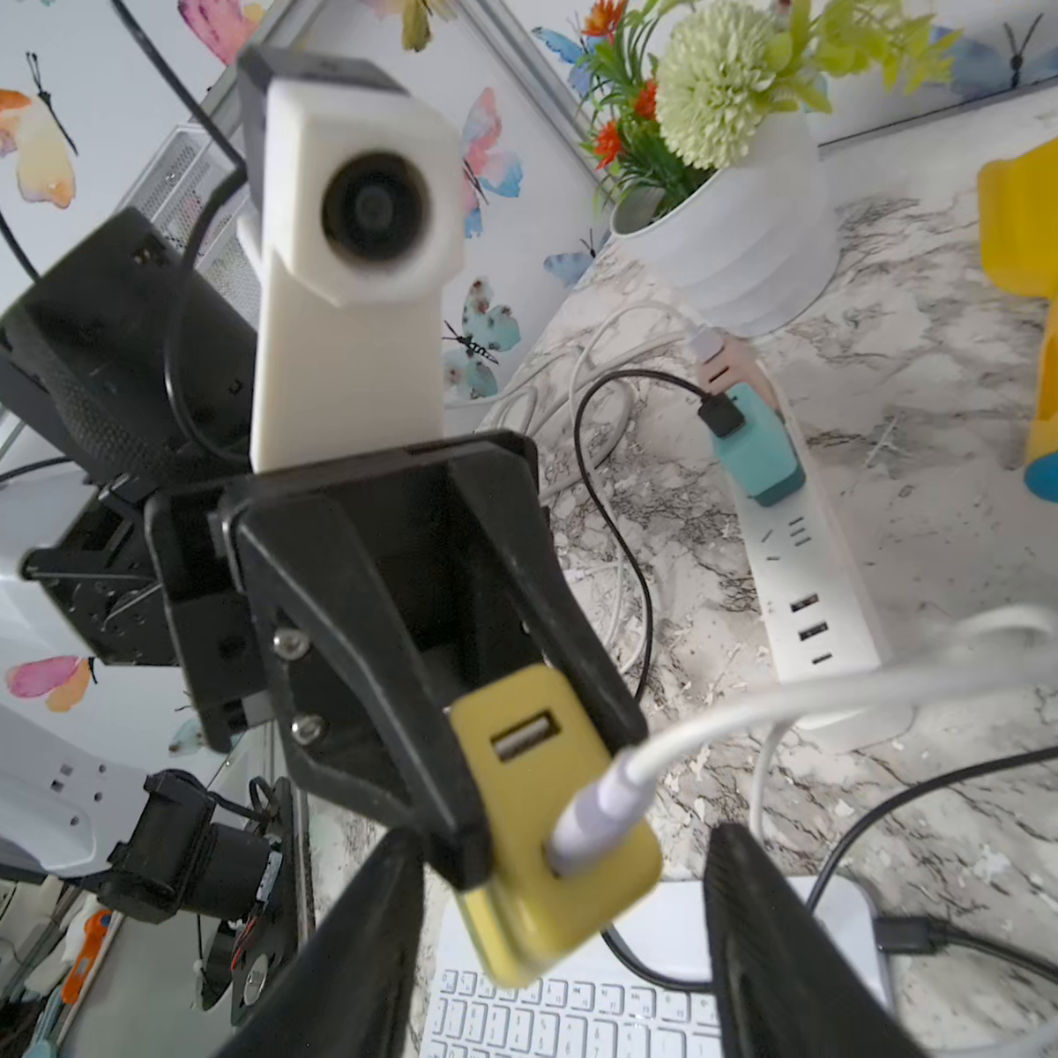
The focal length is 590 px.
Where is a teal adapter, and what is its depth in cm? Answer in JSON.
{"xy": [758, 450], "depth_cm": 28.0}
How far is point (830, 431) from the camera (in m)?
0.33
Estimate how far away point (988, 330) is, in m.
0.29
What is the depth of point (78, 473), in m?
0.24
